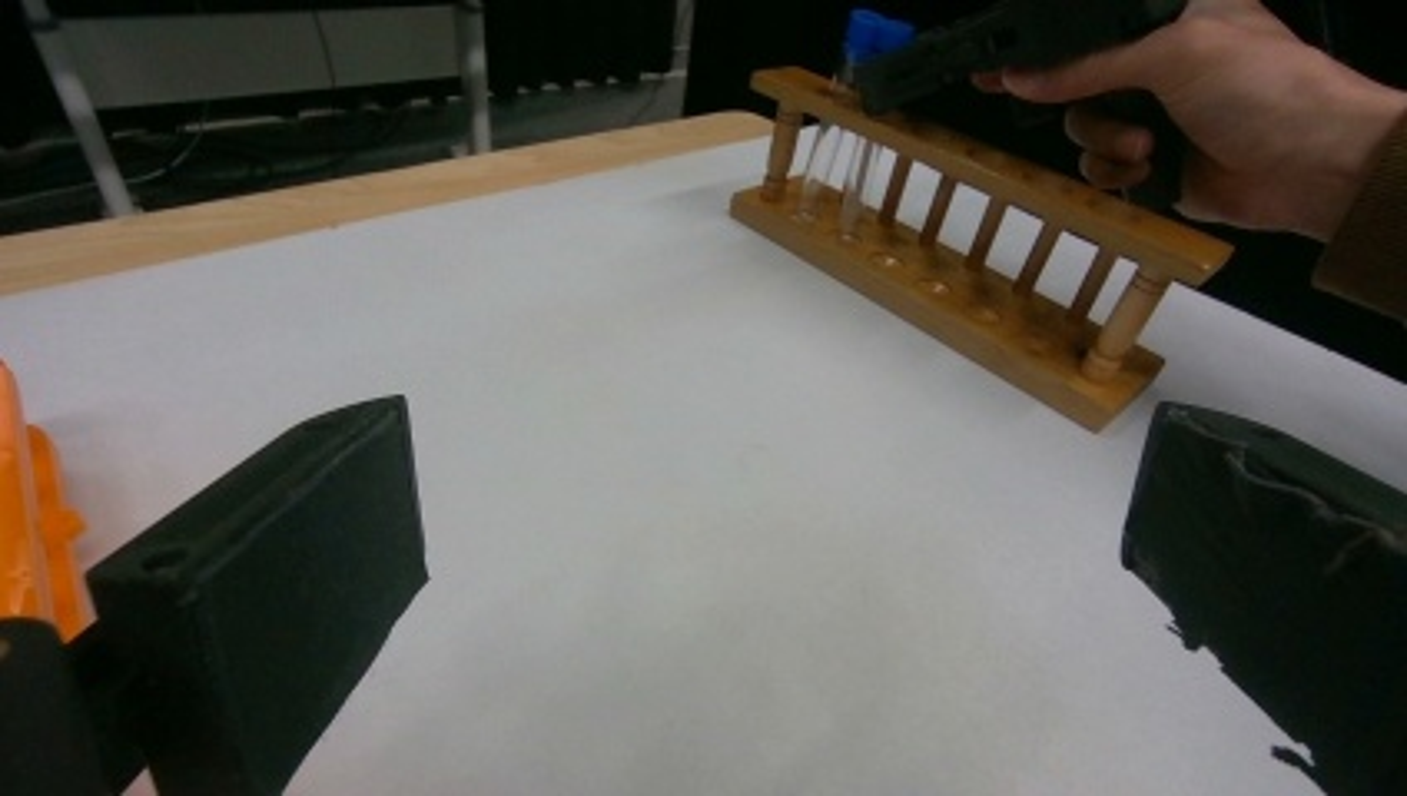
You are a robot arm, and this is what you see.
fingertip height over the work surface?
To bring its tips level with the work surface, the hand must descend 5 inches.

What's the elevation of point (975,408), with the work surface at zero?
Relative to the work surface, the height of point (975,408) is 0 inches.

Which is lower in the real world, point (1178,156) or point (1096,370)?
Of point (1178,156) and point (1096,370), point (1096,370) is lower.

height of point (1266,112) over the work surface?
Point (1266,112) is 5 inches above the work surface.

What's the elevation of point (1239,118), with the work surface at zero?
Relative to the work surface, the height of point (1239,118) is 5 inches.

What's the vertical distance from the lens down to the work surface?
The lens's height over the work surface is 8 inches.

